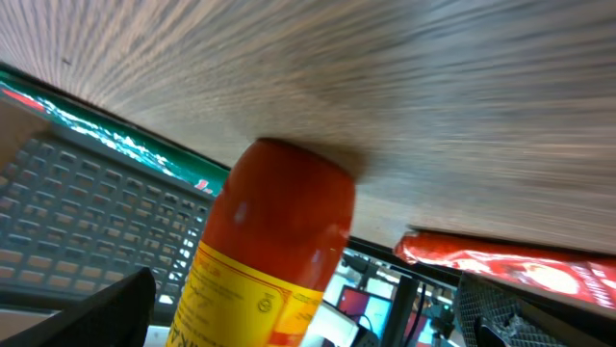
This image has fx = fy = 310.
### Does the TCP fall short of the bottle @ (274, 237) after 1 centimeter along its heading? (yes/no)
Yes

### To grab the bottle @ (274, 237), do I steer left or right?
left

